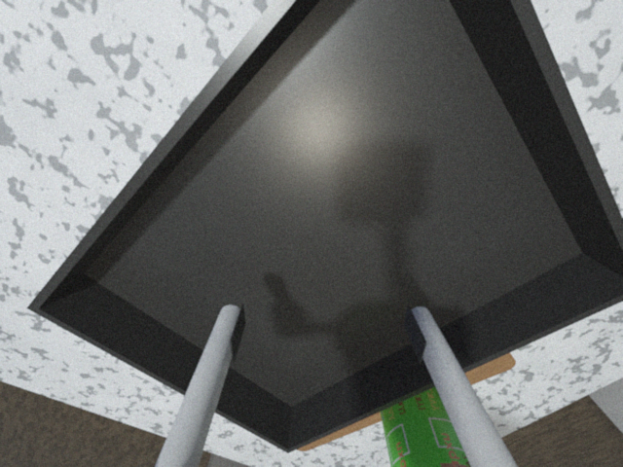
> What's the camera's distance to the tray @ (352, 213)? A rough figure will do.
Approximately 7 inches.
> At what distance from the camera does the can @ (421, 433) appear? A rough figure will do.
9 inches from the camera.
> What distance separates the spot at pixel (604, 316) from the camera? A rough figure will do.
Its depth is about 9 inches.
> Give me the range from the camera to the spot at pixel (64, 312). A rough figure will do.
8 inches from the camera.
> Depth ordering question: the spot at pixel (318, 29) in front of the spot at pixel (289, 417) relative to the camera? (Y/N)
Y.
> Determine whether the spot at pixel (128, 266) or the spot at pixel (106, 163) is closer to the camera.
The spot at pixel (106, 163) sits closer.
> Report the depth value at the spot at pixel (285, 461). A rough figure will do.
It's 14 inches away.
